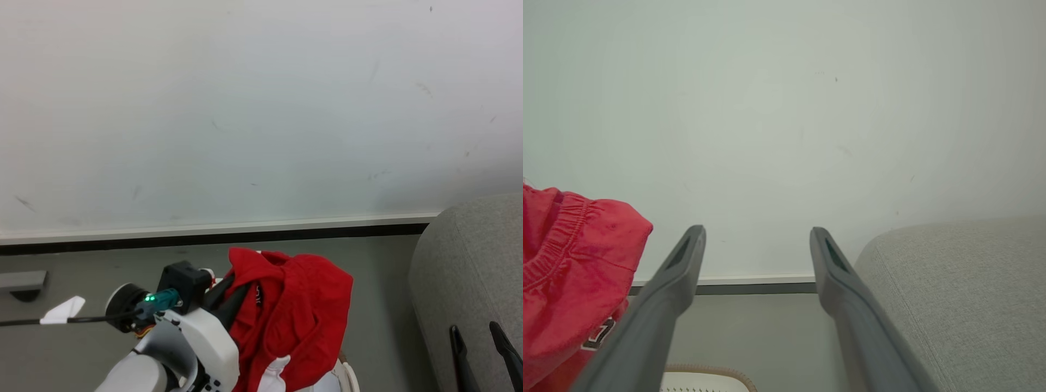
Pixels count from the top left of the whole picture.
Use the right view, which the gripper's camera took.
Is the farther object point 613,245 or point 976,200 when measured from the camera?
point 976,200

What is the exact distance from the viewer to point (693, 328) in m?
0.715

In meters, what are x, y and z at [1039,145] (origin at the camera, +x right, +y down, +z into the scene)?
(0.591, -0.118, 0.649)

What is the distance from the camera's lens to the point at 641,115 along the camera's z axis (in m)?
0.657

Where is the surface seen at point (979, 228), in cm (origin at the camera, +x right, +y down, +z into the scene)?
(29.4, 5.0, 41.8)

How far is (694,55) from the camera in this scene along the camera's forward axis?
609 mm

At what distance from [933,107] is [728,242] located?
2.026 feet

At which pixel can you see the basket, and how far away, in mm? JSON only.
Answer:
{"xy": [707, 375], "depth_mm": 445}

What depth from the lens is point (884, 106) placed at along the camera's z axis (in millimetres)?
636

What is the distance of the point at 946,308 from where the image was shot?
30.0 cm

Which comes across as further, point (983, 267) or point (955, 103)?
point (955, 103)

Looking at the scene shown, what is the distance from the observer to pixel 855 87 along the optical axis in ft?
2.052

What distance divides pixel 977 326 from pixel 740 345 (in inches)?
21.94

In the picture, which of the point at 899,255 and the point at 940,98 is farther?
the point at 940,98

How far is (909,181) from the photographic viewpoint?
69.4cm

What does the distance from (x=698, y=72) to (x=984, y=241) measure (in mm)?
639

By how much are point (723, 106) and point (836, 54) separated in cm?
27.6

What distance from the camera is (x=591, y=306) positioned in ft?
0.542

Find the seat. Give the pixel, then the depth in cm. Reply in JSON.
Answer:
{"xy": [985, 294], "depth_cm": 29.8}
